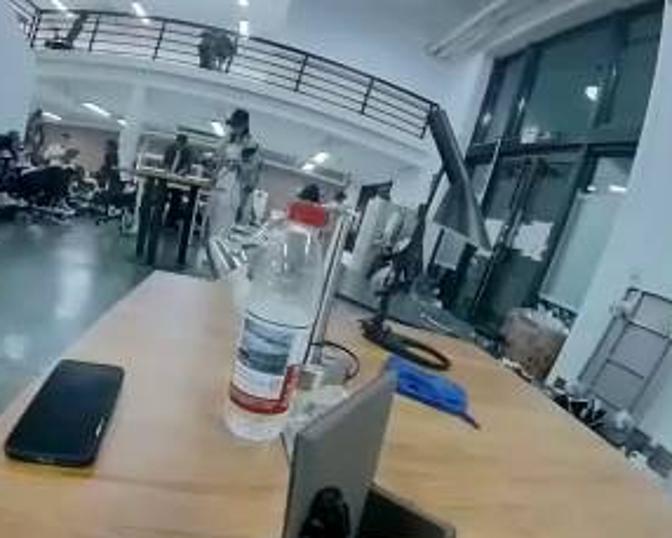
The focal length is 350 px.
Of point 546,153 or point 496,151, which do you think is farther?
point 496,151

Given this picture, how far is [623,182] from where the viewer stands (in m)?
3.195

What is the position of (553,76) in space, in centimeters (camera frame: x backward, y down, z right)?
(-444.8, -279.1, 290.5)

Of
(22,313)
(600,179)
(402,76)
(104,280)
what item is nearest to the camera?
(22,313)

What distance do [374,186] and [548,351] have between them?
13.737ft

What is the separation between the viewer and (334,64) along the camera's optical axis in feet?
18.442

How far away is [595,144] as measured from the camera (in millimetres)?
3526

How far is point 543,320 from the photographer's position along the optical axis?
322.1cm

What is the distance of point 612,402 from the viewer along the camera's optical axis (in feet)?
7.239

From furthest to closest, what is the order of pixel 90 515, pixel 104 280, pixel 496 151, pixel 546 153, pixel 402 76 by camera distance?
pixel 402 76, pixel 496 151, pixel 546 153, pixel 104 280, pixel 90 515

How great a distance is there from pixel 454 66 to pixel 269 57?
10.334ft

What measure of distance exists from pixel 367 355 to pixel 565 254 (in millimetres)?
3878

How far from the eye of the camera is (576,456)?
0.491 metres

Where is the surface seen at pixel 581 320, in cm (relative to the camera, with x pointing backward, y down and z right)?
(-282.1, 35.1, 219.8)

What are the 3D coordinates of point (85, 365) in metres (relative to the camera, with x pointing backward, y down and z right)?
(-0.333, 0.093, -0.280)

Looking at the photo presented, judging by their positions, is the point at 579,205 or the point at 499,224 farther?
the point at 499,224

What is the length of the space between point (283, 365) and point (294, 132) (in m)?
6.070

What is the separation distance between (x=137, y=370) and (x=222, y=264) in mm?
205

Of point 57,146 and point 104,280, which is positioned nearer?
point 104,280

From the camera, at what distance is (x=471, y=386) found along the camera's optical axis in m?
0.690

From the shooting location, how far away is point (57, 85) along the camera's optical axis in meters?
4.259

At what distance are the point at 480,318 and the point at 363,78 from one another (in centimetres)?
427.0

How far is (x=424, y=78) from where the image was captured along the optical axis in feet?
19.906
